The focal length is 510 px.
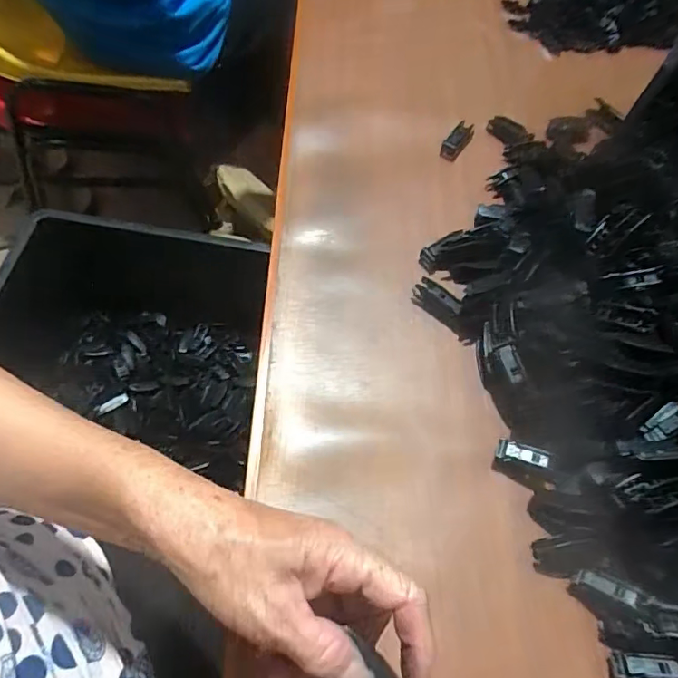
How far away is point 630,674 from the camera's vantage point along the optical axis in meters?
0.30

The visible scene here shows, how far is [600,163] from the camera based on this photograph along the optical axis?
0.47 m

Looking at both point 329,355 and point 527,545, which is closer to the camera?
point 527,545

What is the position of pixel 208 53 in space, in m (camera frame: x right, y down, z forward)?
(-0.212, -0.463, 0.832)

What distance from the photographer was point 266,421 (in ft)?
1.20

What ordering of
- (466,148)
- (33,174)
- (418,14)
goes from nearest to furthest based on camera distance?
1. (466,148)
2. (418,14)
3. (33,174)

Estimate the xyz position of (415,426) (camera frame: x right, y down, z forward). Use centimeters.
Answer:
(5.7, 6.5, 38.3)

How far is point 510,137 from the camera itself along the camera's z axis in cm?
54.8

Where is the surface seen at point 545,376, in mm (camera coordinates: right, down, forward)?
(146, 27, 365)

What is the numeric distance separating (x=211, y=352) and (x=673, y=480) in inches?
30.54

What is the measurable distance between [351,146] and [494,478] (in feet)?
1.13

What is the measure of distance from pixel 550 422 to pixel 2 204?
129.1cm

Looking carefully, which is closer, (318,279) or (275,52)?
(318,279)

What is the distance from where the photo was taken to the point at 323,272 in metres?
0.44

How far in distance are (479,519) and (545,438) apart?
0.243ft

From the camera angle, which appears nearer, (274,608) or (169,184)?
(274,608)

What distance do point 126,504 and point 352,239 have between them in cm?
30.2

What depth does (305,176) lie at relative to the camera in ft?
1.61

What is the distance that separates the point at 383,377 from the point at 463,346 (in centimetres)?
7.3

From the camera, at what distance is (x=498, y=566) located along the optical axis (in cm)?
34.0

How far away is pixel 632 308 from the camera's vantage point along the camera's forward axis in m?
0.38

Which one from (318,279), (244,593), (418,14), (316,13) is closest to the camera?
(244,593)

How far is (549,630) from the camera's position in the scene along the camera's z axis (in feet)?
1.07
